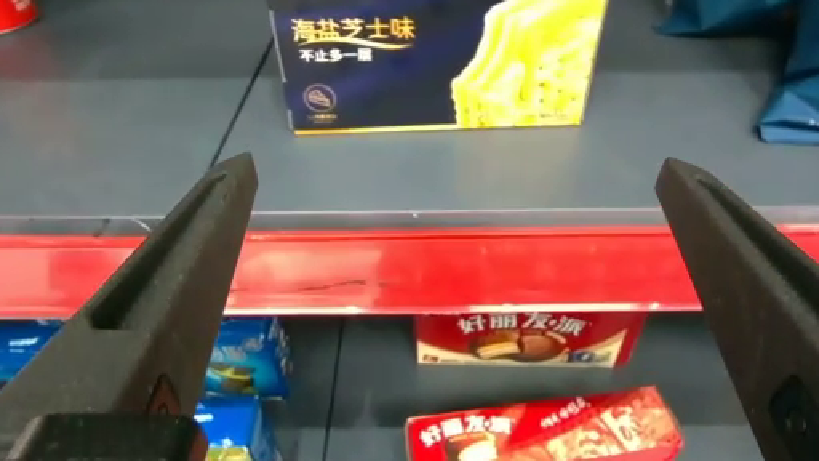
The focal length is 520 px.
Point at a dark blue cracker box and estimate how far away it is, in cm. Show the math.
Position in the image: (434, 21)
Edge pixels: (270, 26), (604, 15)
Size in the image = sqrt((604 - 270)^2 + (26 - 15)^2) = 334 px
True size: about 18.7 cm
Depth = focal length * true size / size in the image = 520 * 18.7 / 334 = 29.1 cm
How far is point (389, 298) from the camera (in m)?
0.272
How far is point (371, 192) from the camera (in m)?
0.276
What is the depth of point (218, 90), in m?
0.359
